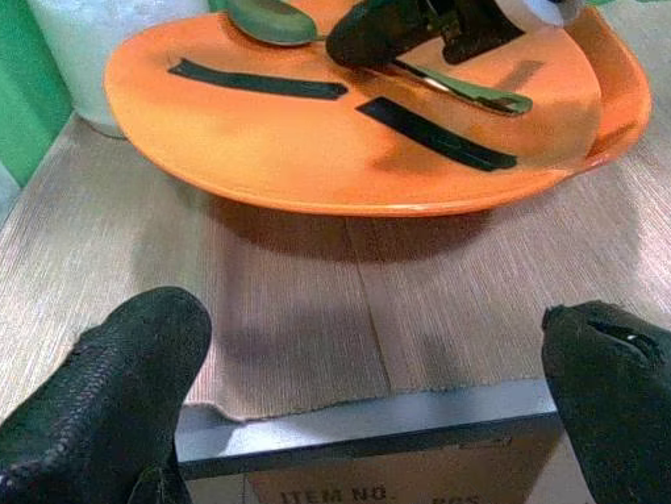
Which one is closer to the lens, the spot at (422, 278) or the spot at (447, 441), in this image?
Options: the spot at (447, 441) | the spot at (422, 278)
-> the spot at (447, 441)
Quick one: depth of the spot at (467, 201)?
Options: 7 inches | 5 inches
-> 7 inches
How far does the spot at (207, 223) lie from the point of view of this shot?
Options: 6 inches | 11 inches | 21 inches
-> 11 inches
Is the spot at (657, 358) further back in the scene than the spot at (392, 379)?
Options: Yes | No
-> No
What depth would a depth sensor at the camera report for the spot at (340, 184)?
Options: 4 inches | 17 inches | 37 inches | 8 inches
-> 8 inches
